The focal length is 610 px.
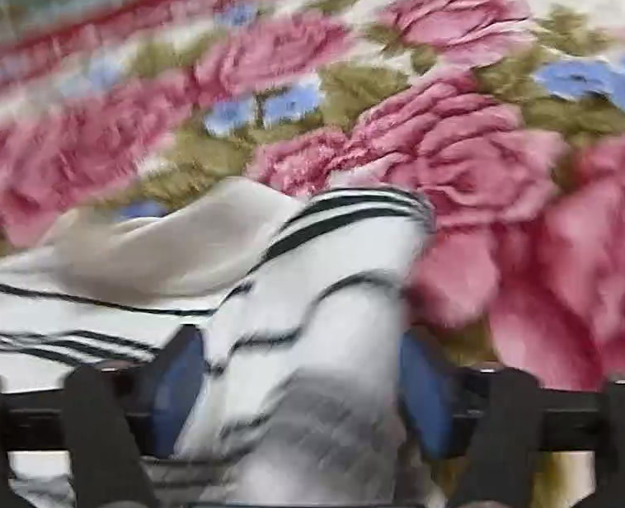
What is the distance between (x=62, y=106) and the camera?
676 millimetres

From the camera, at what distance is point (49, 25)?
1.131 meters

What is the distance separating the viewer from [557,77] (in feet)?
1.312

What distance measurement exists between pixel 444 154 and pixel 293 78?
207mm

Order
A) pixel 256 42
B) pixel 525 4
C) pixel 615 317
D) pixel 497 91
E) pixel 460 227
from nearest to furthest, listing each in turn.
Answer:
1. pixel 615 317
2. pixel 460 227
3. pixel 497 91
4. pixel 525 4
5. pixel 256 42

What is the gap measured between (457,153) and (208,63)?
0.358 m

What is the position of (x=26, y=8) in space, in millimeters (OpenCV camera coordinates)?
(-1203, -1003, 2234)

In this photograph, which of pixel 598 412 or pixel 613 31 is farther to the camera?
pixel 613 31

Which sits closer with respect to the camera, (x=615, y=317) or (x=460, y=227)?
(x=615, y=317)

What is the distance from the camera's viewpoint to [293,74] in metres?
0.536

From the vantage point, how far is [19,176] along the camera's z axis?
555mm

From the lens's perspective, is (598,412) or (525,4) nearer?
(598,412)

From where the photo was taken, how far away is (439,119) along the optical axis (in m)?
0.402

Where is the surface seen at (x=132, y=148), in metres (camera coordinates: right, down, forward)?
(-0.159, -0.092, 0.521)

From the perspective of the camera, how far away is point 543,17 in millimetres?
479

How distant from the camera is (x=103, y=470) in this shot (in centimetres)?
6.7

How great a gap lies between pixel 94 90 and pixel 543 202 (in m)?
0.557

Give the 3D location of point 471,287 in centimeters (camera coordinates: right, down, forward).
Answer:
(7.4, 1.6, 28.3)

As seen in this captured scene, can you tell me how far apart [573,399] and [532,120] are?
31.6 cm

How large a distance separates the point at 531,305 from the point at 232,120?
319 mm

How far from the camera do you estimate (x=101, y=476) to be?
66 mm

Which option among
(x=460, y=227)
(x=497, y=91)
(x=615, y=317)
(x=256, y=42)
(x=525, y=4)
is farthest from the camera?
(x=256, y=42)
